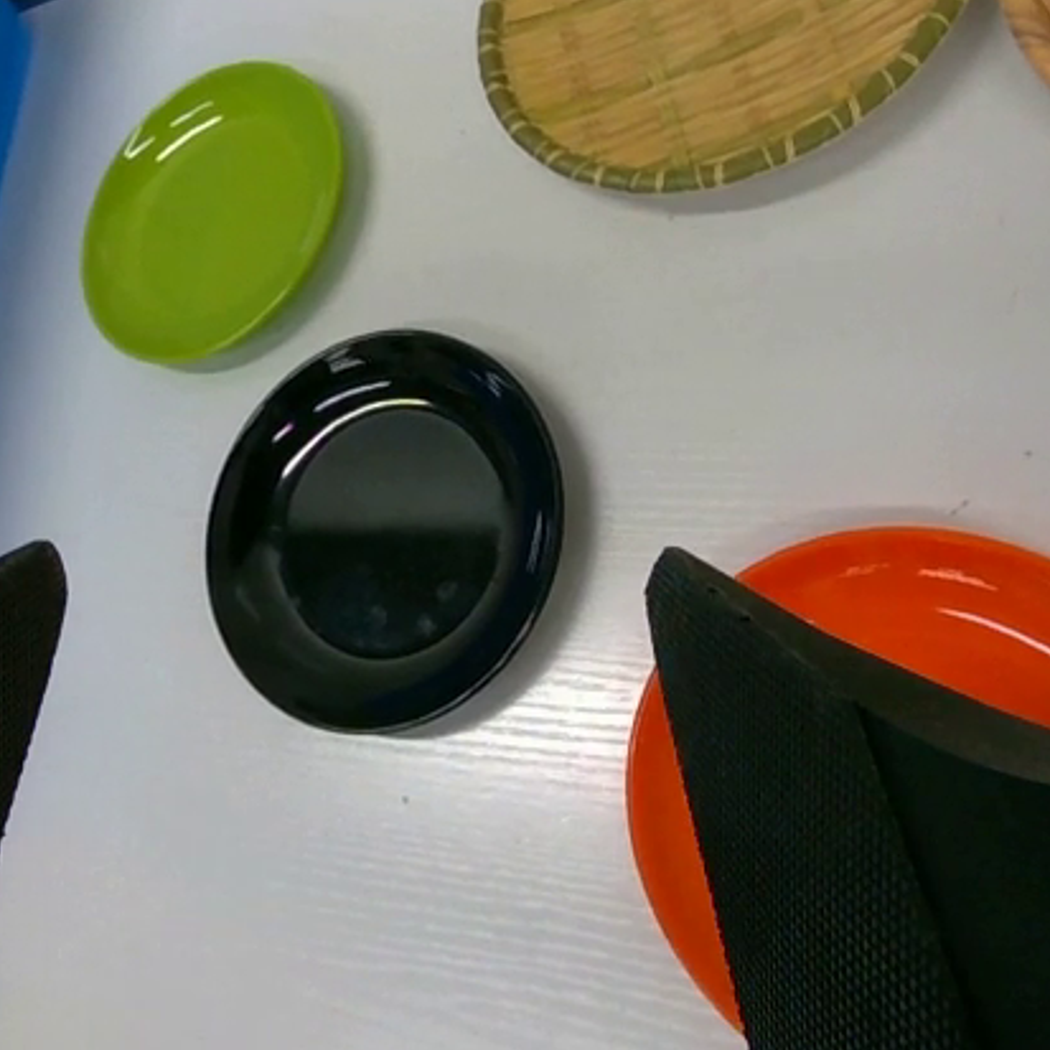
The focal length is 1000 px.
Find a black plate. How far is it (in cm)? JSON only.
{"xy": [382, 550], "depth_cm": 37.3}
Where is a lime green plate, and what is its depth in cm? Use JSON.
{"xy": [219, 197], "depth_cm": 46.9}
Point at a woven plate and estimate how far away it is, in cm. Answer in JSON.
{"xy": [705, 6], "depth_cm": 36.7}
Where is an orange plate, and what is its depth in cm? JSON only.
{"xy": [987, 616], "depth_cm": 27.2}
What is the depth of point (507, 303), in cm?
38.3
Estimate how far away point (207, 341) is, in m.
0.441
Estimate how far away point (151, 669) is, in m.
0.420
